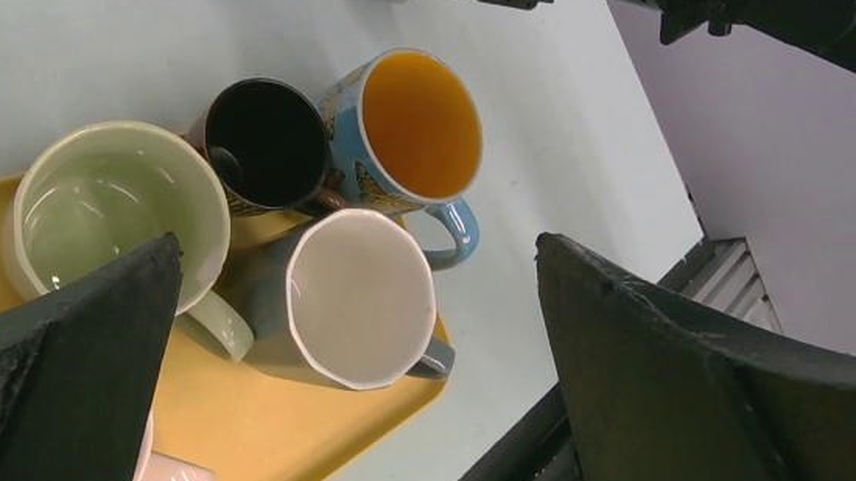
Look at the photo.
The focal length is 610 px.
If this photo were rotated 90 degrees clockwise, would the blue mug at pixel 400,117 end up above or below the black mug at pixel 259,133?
below
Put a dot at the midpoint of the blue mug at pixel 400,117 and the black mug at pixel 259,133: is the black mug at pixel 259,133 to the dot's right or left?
left
